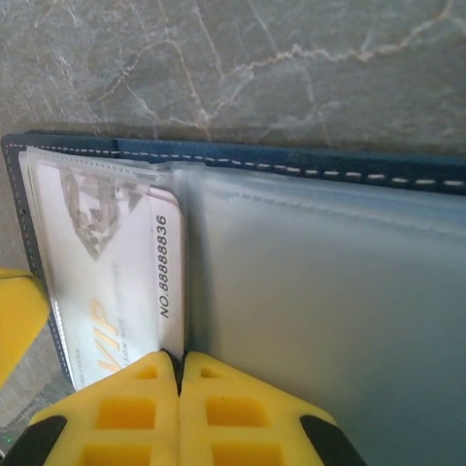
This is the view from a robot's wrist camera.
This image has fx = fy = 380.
By how much should the gripper move forward to bring its tips level with the white card at pixel [110, 273]? Reply in plain English.
=> The axial distance from the jaws to the white card at pixel [110, 273] is 1.7 centimeters.
In the gripper's frame of reference, is the white card at pixel [110, 273] up or down from the jaws' axis, and how much? Reply in plain English.
=> In the gripper's frame, the white card at pixel [110, 273] sits relative to its pointing line, up or down, at 1.8 centimeters up.
Does the end effector need a leftward or rightward shift to align with the white card at pixel [110, 273]? Reply in plain English.
=> To line up with the white card at pixel [110, 273], the gripper must shift left.
